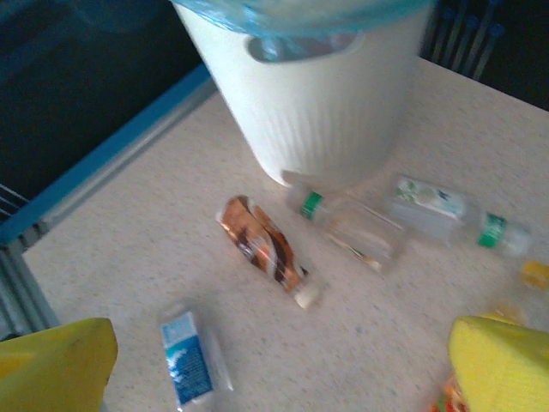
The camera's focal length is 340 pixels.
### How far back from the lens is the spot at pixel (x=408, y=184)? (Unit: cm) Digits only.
40.5

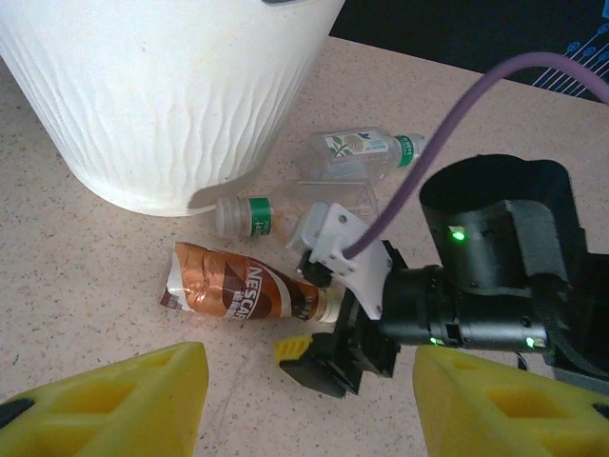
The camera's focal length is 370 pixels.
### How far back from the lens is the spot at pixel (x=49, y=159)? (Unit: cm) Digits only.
35.9

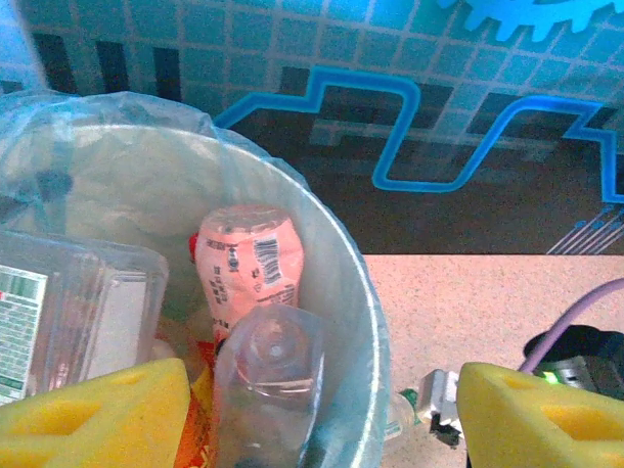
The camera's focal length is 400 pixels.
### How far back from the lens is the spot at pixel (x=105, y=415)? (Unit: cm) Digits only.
6.6

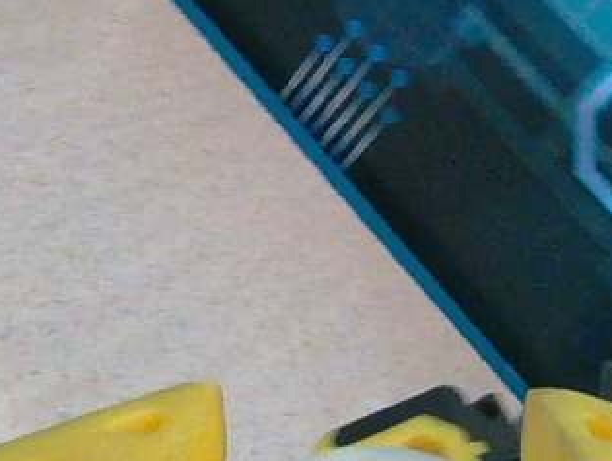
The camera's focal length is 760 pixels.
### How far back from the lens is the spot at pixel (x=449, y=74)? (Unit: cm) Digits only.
75.0

